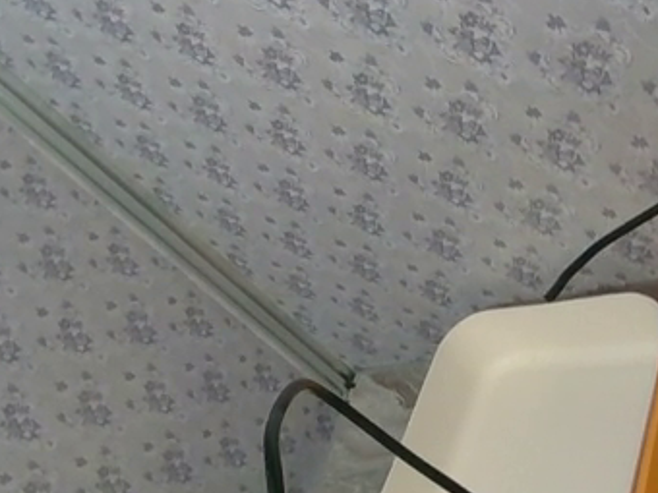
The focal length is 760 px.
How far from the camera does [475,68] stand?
63.4cm

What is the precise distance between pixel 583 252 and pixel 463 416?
224mm

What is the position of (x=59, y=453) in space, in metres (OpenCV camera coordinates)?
(-0.296, 0.227, 0.799)

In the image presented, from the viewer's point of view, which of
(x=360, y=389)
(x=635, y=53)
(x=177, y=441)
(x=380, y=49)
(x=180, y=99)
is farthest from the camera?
(x=360, y=389)

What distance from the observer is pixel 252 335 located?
1.02 meters

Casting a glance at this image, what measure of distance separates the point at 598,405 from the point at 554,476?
0.08 metres

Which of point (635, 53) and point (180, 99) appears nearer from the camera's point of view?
point (635, 53)

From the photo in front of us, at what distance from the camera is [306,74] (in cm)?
69.9

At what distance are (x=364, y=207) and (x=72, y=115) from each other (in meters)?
0.35

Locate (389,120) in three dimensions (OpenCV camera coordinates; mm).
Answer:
(55, -115, 708)

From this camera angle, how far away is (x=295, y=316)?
1.03 meters

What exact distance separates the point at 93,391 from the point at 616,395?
0.56 metres

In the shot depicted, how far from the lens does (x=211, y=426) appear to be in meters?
0.95

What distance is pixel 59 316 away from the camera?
840mm

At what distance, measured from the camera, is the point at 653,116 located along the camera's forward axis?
61.4cm

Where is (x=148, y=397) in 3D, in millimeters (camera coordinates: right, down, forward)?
(-219, 182, 892)

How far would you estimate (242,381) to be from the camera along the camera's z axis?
99.7 cm

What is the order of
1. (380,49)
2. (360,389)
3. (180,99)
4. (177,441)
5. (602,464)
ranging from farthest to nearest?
(360,389) → (177,441) → (180,99) → (602,464) → (380,49)

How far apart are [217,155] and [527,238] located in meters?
0.34

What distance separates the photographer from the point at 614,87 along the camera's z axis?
1.989 feet

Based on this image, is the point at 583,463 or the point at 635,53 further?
the point at 583,463

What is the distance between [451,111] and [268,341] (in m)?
0.48

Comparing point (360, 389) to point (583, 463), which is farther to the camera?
point (360, 389)
